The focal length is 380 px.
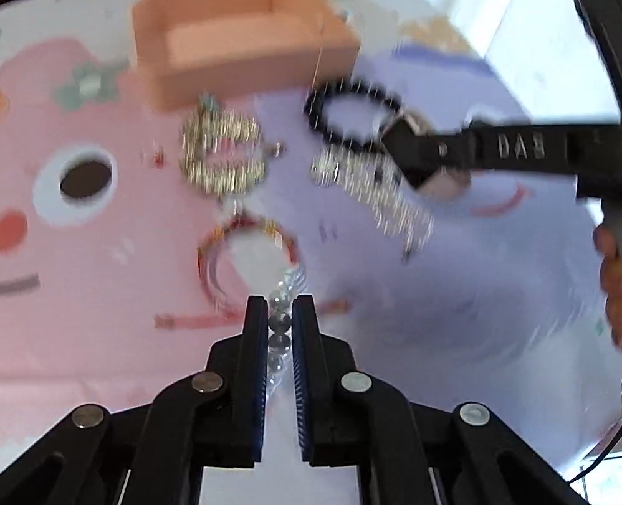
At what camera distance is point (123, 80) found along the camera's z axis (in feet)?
0.931

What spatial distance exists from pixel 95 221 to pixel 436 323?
0.235 metres

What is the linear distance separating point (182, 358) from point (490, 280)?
215 mm

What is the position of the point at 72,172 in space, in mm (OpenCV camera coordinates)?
(-174, -55, 238)

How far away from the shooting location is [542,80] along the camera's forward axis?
0.327 metres

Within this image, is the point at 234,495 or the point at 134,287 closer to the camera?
the point at 234,495

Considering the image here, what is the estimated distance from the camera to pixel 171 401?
66 millimetres

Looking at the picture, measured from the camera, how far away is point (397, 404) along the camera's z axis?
0.069 meters

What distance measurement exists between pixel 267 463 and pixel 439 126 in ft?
0.978

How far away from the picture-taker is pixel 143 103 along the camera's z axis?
0.276 meters

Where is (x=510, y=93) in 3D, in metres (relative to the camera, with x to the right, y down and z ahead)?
(0.236, -0.176, 0.375)

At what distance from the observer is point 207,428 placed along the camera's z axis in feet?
0.216

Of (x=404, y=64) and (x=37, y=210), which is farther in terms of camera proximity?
(x=404, y=64)

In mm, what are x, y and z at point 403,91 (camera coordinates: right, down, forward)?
(90, -150, 334)

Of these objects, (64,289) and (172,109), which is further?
(172,109)

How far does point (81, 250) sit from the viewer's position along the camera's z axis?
0.217 metres

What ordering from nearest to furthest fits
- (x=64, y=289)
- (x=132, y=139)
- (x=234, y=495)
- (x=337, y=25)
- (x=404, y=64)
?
1. (x=234, y=495)
2. (x=64, y=289)
3. (x=132, y=139)
4. (x=337, y=25)
5. (x=404, y=64)

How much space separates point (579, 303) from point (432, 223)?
159 mm

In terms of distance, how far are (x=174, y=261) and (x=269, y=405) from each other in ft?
0.342

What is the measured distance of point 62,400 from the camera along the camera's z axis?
0.582 feet

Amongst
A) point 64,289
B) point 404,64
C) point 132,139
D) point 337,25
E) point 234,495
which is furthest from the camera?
point 404,64

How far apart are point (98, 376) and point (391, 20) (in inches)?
18.18

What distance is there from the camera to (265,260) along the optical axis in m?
0.238
